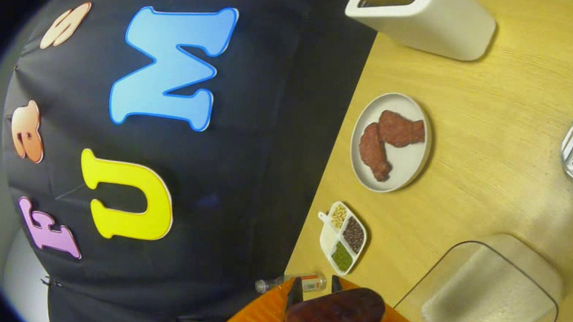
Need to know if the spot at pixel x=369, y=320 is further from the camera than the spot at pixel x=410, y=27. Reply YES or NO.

NO

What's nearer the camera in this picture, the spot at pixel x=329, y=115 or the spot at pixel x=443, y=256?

the spot at pixel x=443, y=256

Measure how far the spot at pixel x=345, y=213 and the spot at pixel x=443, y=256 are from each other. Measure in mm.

270 mm

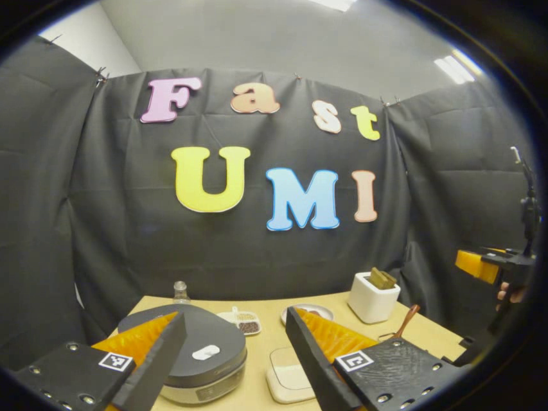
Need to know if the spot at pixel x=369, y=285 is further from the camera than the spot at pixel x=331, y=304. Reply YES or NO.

NO

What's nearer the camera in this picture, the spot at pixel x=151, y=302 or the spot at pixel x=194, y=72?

the spot at pixel x=151, y=302

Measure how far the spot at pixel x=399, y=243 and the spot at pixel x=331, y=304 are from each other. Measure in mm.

670 mm

